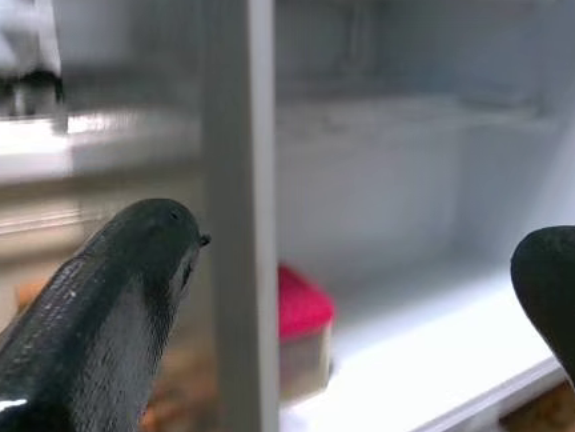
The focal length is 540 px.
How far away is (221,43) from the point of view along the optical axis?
21.7 centimetres

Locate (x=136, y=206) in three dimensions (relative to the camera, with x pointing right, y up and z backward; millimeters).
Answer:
(-26, 2, -95)

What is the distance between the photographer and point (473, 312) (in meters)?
0.496

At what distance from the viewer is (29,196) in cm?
60.6

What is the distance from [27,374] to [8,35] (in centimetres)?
91.8

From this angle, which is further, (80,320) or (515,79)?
(515,79)

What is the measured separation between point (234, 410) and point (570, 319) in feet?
0.776

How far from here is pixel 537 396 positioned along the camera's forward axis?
423mm

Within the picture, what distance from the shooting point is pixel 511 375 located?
0.416m

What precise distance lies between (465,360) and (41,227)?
1.540 feet

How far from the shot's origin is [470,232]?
595 mm

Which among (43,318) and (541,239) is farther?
(541,239)

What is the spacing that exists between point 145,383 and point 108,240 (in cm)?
2.2

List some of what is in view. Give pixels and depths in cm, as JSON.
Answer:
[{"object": "pink-red lid", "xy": [301, 326], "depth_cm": 36.3}]

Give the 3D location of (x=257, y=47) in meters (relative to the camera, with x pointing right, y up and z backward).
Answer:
(-0.011, 0.065, -0.205)

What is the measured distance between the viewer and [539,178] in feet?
1.666

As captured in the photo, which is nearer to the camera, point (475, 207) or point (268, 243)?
point (268, 243)

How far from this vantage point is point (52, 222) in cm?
62.3
